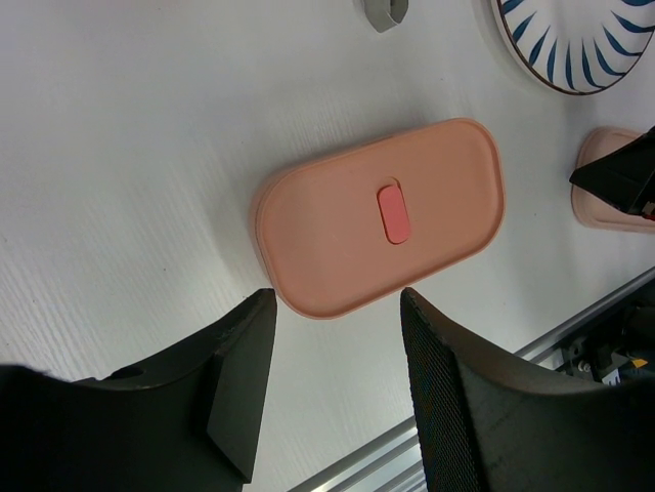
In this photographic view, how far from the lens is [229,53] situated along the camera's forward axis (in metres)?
0.265

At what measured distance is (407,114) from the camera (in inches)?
12.54

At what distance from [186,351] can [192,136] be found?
0.211 meters

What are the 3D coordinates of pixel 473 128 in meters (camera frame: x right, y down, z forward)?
(0.101, -0.085, 0.287)

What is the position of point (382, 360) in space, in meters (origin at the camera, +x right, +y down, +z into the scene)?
(0.043, 0.099, 0.350)

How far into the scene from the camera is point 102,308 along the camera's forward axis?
0.864ft

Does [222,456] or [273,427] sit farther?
[273,427]

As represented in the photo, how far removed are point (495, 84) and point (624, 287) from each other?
29.0cm

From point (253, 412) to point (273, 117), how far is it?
21.9cm

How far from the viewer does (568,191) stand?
0.395 meters

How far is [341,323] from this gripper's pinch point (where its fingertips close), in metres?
0.185

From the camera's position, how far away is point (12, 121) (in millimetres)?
230

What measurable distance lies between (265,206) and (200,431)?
0.576ft

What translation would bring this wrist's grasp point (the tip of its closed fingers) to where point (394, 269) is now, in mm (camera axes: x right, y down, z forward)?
(43, -3, 134)

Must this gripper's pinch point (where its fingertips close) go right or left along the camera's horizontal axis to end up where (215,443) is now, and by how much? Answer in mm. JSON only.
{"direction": "left", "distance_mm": 25}

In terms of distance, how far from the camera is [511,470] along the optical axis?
0.192 ft

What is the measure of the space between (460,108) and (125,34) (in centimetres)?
25.2

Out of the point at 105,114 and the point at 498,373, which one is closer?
the point at 498,373

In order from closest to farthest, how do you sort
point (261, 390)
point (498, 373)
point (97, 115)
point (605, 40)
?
1. point (498, 373)
2. point (261, 390)
3. point (97, 115)
4. point (605, 40)

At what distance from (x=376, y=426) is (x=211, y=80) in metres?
0.314

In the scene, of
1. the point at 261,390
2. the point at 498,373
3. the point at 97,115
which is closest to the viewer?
the point at 498,373

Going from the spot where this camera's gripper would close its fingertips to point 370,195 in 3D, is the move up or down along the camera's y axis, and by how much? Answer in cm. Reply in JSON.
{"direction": "up", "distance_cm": 5.3}

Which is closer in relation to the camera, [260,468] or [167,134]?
[167,134]

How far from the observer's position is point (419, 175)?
0.277 meters

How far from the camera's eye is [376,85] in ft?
1.001

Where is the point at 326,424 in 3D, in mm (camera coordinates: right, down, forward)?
(-5, 153, 341)

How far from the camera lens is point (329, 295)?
0.266 m
